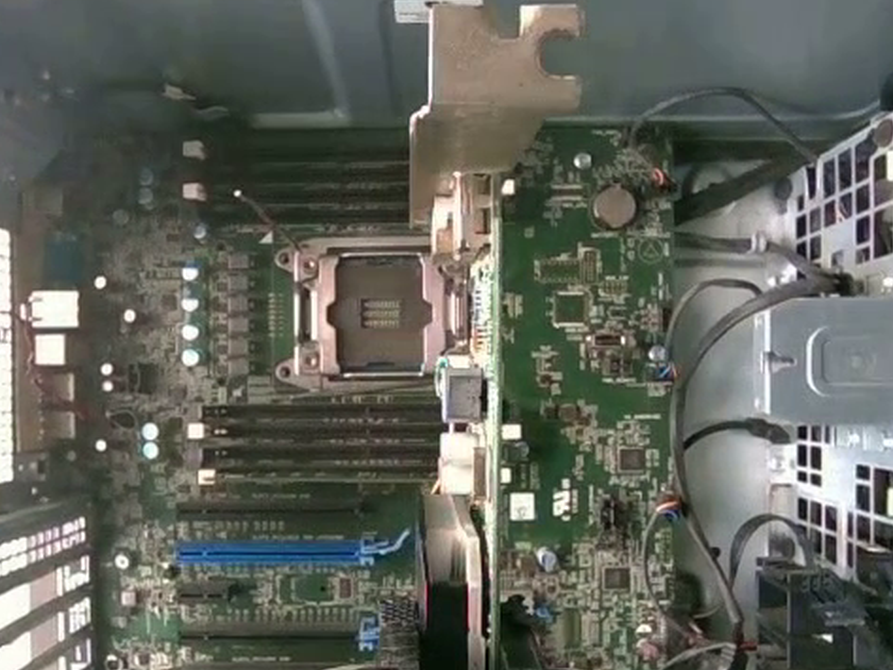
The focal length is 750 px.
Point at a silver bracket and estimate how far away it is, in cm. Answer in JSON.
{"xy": [842, 359], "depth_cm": 28.1}
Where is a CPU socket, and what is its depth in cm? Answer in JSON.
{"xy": [376, 304], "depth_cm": 36.2}
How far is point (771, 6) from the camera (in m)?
0.24
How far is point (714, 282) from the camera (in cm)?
31.2
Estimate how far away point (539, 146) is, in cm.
36.2
